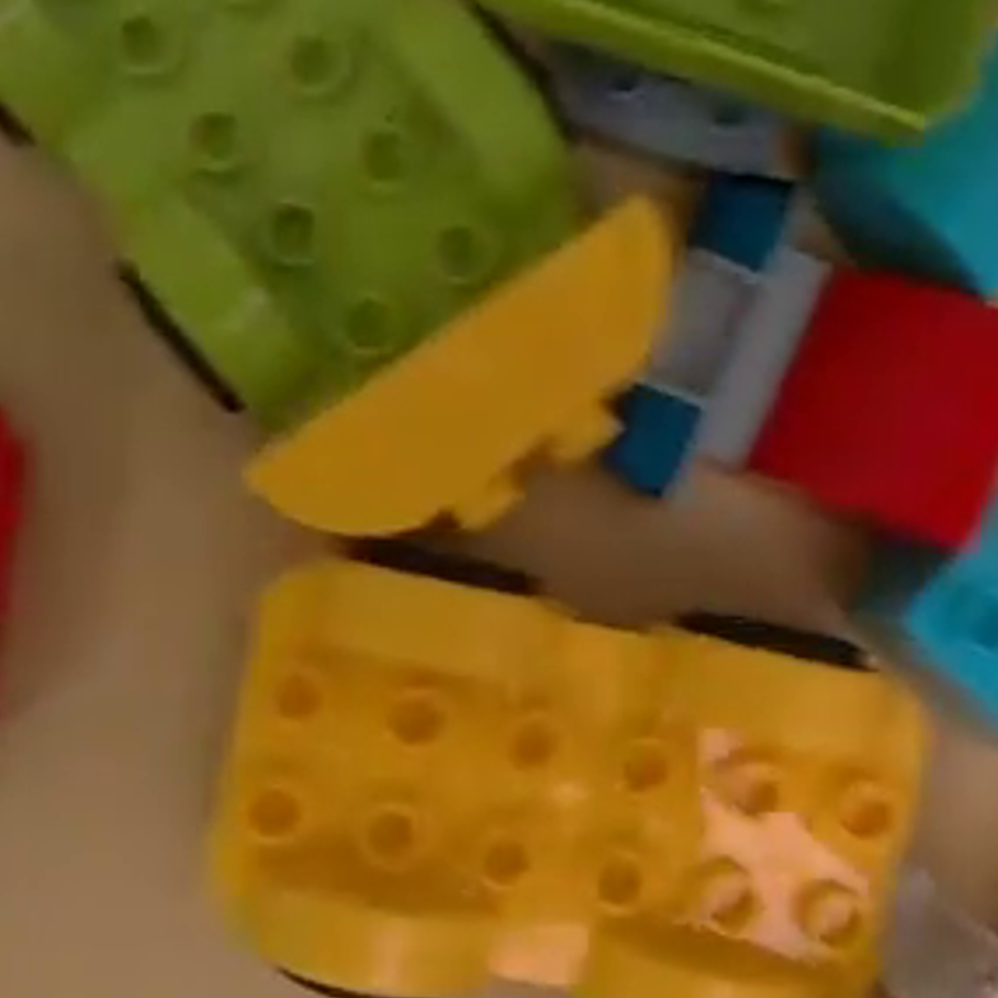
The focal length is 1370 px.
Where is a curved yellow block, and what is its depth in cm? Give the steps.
Pixel: (460, 383)
Edge pixels: (314, 528), (670, 284)
Size in the image = sqrt((670 - 314)**2 + (528 - 284)**2) = 432 px
Physical size ~ 5.6 cm
Distance = focal length * physical size / size in the image = 1370 * 5.6 / 432 = 17.8 cm
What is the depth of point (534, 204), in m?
0.185
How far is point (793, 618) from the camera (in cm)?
21.4
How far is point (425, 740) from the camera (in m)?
0.189
